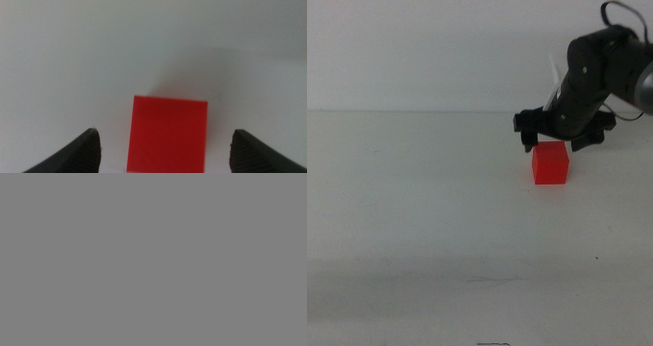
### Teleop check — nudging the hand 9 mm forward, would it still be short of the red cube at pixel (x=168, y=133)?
Yes

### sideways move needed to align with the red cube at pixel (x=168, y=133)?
Right 3 mm

